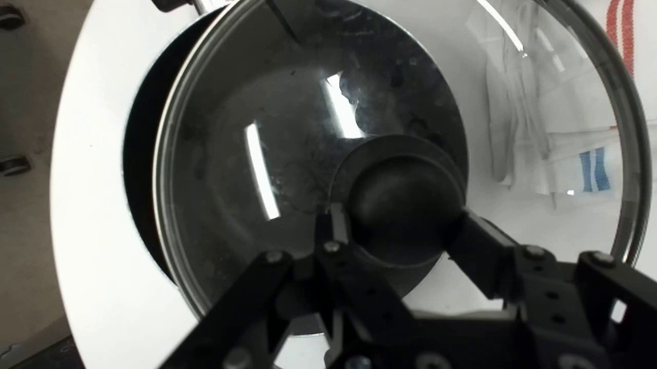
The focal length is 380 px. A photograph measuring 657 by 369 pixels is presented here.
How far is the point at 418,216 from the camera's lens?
0.155 meters

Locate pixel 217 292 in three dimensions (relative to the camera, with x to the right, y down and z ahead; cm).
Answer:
(-6.4, 6.2, 21.8)

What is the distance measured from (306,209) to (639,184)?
0.171 m

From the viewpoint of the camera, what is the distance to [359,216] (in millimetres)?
159

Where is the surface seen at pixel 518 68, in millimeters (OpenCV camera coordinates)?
(174, -108, 346)

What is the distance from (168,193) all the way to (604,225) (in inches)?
15.96

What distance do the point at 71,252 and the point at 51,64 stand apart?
0.935 meters

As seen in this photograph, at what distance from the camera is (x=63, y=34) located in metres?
1.046

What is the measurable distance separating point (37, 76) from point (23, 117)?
0.125m

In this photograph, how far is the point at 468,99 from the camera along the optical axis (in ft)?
1.191

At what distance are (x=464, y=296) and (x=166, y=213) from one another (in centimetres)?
31.4

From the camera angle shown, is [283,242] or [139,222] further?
[139,222]

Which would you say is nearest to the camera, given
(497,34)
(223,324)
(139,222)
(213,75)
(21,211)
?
(223,324)

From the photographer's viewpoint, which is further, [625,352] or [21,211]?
[21,211]

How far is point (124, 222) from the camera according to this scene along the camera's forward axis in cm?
38.4

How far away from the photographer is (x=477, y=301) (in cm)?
39.7

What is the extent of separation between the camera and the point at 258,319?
0.093m

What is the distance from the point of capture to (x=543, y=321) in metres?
0.086

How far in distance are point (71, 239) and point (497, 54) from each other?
18.07 inches

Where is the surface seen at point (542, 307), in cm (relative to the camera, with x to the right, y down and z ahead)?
(5.1, 2.9, 9.1)

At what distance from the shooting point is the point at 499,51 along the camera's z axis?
1.153 feet

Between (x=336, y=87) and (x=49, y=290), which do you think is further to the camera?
(x=49, y=290)

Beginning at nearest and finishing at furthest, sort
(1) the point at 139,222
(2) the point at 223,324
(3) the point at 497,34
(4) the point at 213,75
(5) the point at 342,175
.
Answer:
(2) the point at 223,324, (5) the point at 342,175, (4) the point at 213,75, (1) the point at 139,222, (3) the point at 497,34
